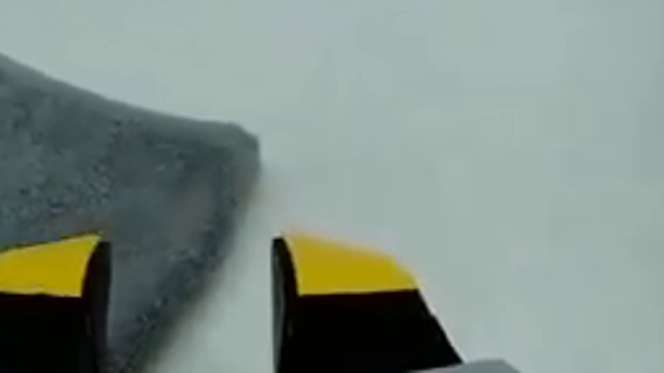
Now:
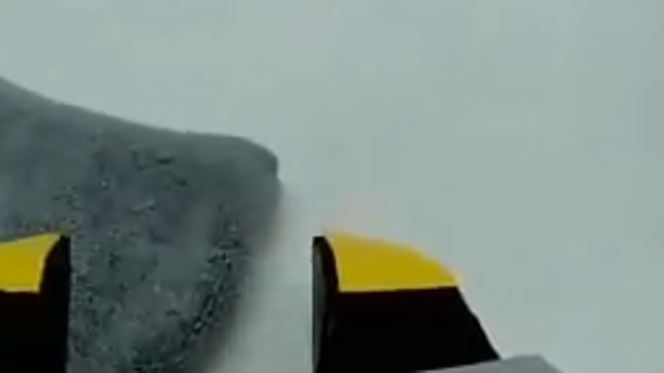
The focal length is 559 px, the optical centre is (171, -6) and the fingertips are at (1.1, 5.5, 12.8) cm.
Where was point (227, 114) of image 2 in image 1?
[219, 106]
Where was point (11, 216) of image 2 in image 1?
[46, 180]
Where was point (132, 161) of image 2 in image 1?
[145, 140]
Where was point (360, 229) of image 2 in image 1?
[323, 232]
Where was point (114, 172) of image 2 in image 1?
[130, 147]
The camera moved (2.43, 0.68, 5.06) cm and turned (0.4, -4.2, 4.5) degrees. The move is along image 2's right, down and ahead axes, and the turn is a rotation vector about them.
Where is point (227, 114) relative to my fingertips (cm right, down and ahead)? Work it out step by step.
Same point in image 1: (219, 106)
Lens distortion: small
Without the rotation = (219, 106) rotated by (-0.4, 4.2, -4.5) degrees = (270, 105)
Disparity in x = 270 − 227 = 43 px
Pixels from centre = 270 − 171 = 99 px
Depth = (focal length × move right − pixels from centre × move ahead) ÷ disparity = (559 × 2.43 − 99 × 5.06) ÷ 43 = (1358.37 − 500.94) ÷ 43 = 857.43 ÷ 43 = 19.9 cm
Right of the camera = (x − centre x) × depth ÷ focal length = (227 − 171) × 19.9 ÷ 559 = 2.0 cm
Down from the camera = (y − centre y) × depth ÷ focal length = (114 − (-6)) × 19.9 ÷ 559 = 4.3 cm
From the fingertips = (right, down, depth) − fingertips = (2.0, 4.3, 19.9) − (1.1, 5.5, 12.8) = (0.9, -1.2, 7.1) cm
Between the fingers? no
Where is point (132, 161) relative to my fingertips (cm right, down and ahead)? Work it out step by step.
Same point in image 1: (145, 140)
Lens distortion: small
Without the rotation = (145, 140) rotated by (-0.4, 4.2, -4.5) degrees = (198, 144)
Disparity in x = 198 − 132 = 66 px
Pixels from centre = 198 − 171 = 27 px
Depth = (focal length × move right − pixels from centre × move ahead) ÷ disparity = (559 × 2.43 − 27 × 5.06) ÷ 66 = (1358.37 − 136.62) ÷ 66 = 1221.75 ÷ 66 = 18.5 cm
Right of the camera ≈ -1.3 cm
Down from the camera ≈ 5.7 cm
From the fingertips = (right, down, depth) − fingertips = (-1.3, 5.7, 18.5) − (1.1, 5.5, 12.8) = (-2.4, 0.2, 5.7) cm
Between the fingers? no
